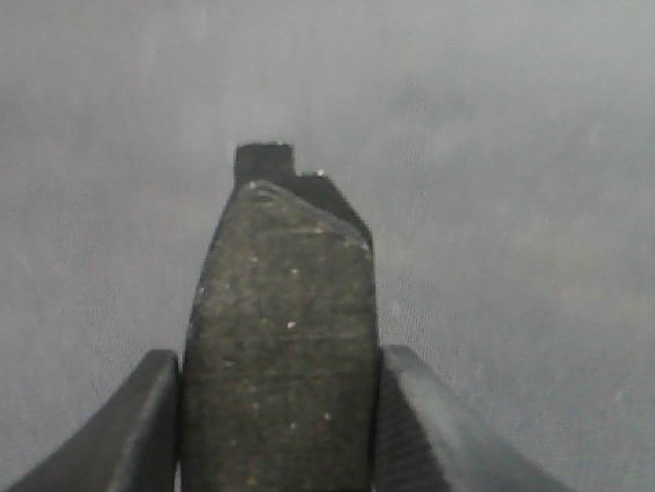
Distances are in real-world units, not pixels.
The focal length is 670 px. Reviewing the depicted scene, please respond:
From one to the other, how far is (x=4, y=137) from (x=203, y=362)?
41.2 centimetres

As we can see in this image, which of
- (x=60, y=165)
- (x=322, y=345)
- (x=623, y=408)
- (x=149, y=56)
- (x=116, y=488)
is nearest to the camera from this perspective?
(x=116, y=488)

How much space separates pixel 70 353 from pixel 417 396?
30.3cm

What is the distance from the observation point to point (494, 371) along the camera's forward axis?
1.252 feet

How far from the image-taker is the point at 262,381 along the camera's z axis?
0.401 ft

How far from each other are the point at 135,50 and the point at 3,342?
0.277 meters

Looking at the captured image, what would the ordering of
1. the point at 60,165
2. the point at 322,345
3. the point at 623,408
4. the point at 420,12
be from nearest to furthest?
the point at 322,345
the point at 623,408
the point at 60,165
the point at 420,12

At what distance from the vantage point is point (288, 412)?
12.2cm

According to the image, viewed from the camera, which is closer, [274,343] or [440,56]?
[274,343]

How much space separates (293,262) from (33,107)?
1.406 feet

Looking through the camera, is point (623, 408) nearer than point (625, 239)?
Yes

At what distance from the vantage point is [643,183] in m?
0.486

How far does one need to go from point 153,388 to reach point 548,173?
16.84 inches

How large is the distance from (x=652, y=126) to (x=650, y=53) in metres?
0.100

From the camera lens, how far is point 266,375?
0.123 metres

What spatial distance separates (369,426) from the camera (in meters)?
0.129

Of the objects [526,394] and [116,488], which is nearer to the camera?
[116,488]

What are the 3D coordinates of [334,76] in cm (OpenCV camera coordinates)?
(0.5, -13.7, 53.7)

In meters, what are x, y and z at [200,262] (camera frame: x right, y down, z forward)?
(-0.078, 0.010, 0.408)

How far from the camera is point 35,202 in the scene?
0.426m

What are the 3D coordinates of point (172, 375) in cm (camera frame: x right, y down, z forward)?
(-2.4, 2.0, 10.3)

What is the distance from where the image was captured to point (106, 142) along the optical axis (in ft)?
1.530

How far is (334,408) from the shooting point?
121mm
